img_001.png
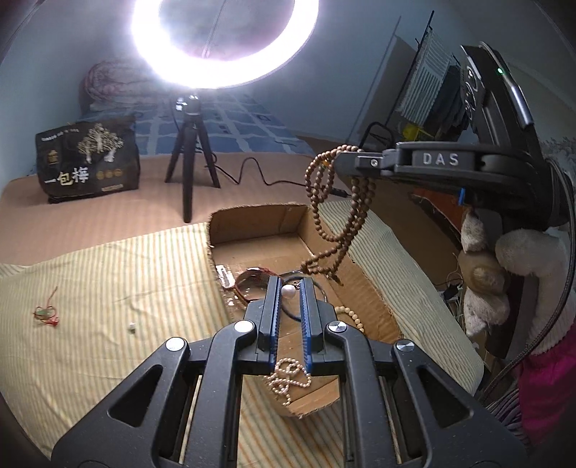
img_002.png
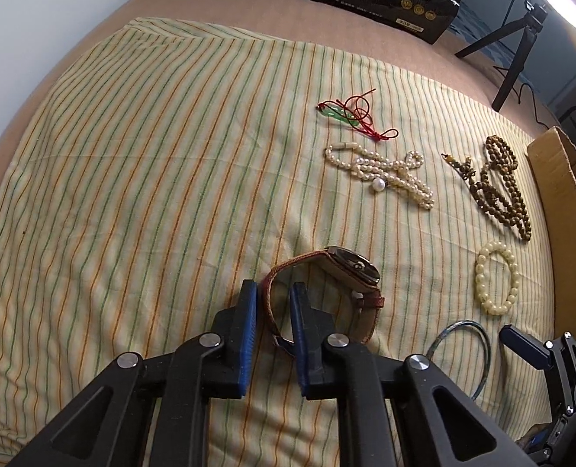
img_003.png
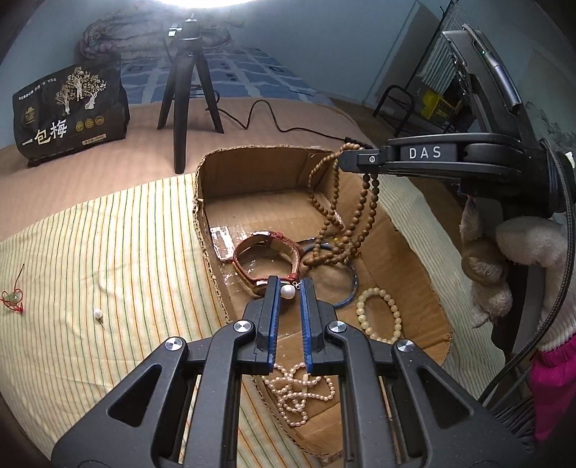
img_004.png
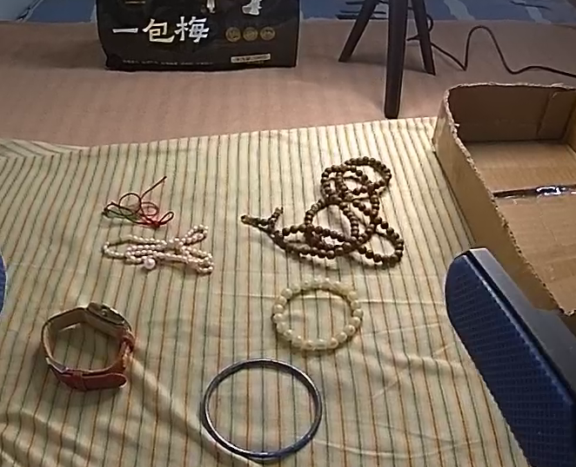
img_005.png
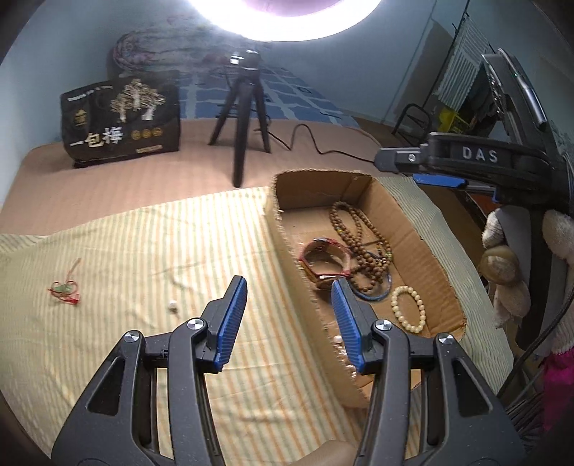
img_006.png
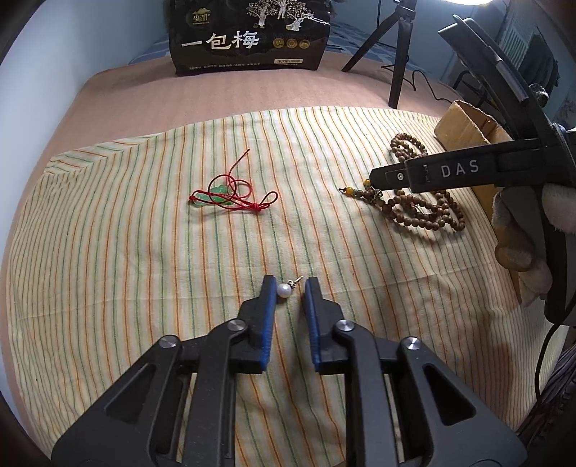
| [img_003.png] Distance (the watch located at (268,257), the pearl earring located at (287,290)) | 4.6 cm |
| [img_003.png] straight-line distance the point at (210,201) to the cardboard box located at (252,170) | 5.7 cm |
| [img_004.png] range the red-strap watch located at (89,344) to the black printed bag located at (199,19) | 38.9 cm |
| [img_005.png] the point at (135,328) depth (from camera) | 15.7 cm |
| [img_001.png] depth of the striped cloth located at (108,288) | 20.8 cm |
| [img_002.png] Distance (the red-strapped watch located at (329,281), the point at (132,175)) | 12.5 cm |
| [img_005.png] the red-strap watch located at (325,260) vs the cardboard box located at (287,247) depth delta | 6.9 cm |
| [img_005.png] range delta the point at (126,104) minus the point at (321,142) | -23.4 cm |
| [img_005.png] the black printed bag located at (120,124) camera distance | 25.6 cm |
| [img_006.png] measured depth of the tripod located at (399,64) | 23.2 cm |
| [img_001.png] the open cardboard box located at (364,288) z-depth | 27.5 cm |
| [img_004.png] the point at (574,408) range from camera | 6.9 cm |
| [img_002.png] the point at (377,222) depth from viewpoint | 15.4 cm |
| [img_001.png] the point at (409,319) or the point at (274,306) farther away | The point at (409,319) |
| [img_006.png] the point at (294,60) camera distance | 27.1 cm |
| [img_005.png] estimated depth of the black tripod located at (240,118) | 28.2 cm |
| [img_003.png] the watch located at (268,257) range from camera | 21.0 cm |
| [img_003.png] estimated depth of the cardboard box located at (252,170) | 22.9 cm |
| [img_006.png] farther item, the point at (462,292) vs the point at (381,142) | The point at (381,142) |
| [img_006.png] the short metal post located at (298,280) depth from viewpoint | 12.6 cm |
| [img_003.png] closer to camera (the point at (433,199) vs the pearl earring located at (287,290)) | The pearl earring located at (287,290) |
